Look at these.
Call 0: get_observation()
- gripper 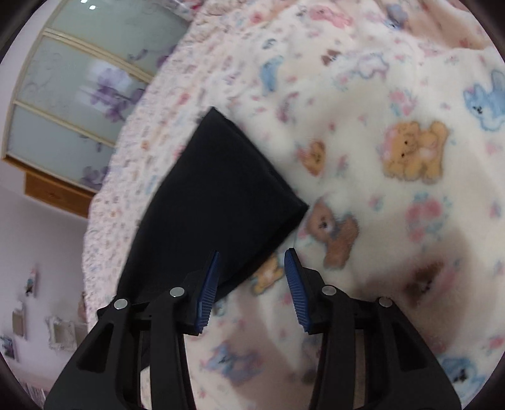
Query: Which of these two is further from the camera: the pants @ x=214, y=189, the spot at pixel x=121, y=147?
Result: spot at pixel x=121, y=147
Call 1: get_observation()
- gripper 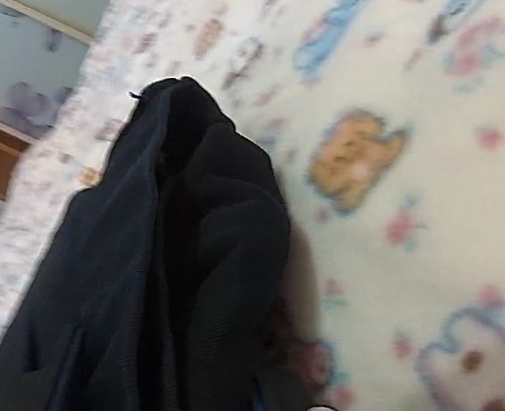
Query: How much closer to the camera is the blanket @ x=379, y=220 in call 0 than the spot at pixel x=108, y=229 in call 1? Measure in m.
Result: 0.048
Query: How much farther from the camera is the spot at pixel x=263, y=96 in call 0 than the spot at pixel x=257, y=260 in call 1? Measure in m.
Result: 0.047
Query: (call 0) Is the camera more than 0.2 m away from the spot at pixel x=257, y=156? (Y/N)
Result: N
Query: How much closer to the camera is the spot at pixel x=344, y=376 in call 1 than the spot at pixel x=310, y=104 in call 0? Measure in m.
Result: 0.020
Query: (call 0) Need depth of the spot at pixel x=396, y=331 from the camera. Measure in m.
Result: 0.045
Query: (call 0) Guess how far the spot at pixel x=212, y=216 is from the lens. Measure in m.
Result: 0.161
